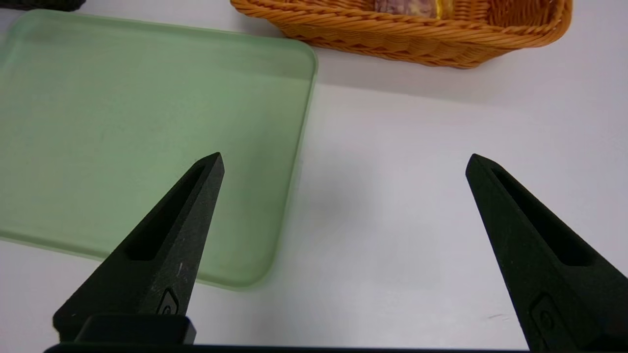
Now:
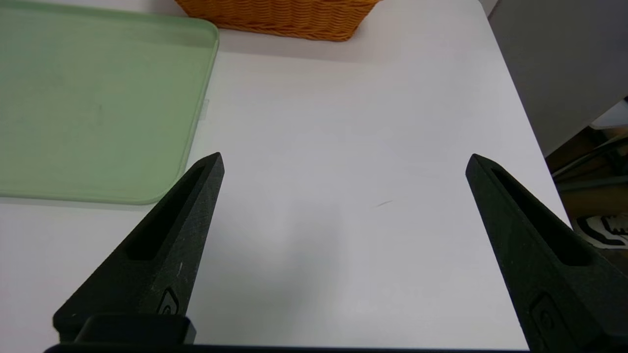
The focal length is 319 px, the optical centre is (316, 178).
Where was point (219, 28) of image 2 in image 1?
[316, 50]
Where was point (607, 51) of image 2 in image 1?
out of view
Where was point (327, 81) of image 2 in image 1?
[444, 133]
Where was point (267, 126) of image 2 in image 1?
[368, 196]
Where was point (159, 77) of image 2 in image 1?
[253, 122]
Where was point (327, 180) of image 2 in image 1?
[432, 275]
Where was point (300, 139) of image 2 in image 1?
[405, 217]
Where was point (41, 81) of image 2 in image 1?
[142, 125]
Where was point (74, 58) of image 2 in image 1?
[169, 95]
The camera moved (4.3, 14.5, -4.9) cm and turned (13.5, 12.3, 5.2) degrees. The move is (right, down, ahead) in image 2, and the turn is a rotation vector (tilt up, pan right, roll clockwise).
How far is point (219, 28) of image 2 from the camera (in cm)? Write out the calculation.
Same point in image 1: (316, 50)
Lens distortion: small
Without the rotation = (316, 50) rotated by (-13.5, -12.3, -5.2) degrees = (240, 133)
Shift in y = 133 − 28 = 105 px
Pixels from centre = 133 − 178 = -45 px
Depth = (focal length × move down − pixels from centre × move ahead) / shift = (319 × 14.5 − (-45) × (-4.9)) / 105 = (4625.5 − 220.5) / 105 = 4405 / 105 = 42.0 cm
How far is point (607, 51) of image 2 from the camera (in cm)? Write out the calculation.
Same point in image 1: out of view, so can't triangulate
Depth by eye ≈ 64.3 cm
